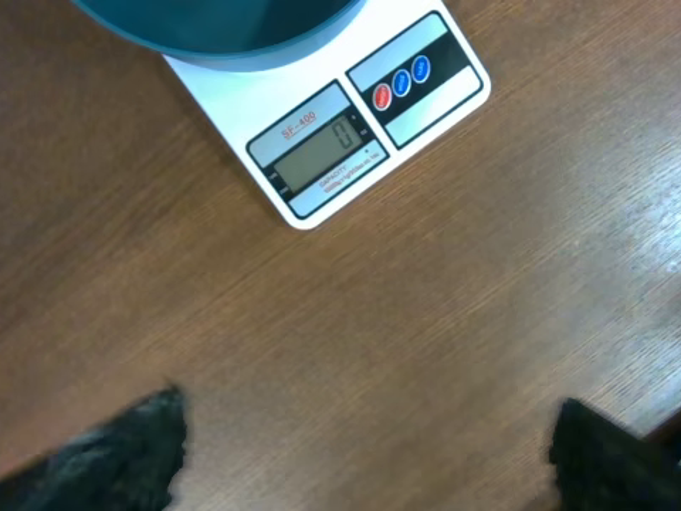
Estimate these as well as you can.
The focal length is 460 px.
1. Please report the distance between the lens and pixel <495, 358>. Report lengths in cm.
29.7
2. Please report the distance between the lens and pixel <495, 314>. Report lengths in cm.
29.6
3. Please report the distance between the lens and pixel <54, 162>. Report lengths in cm.
29.9
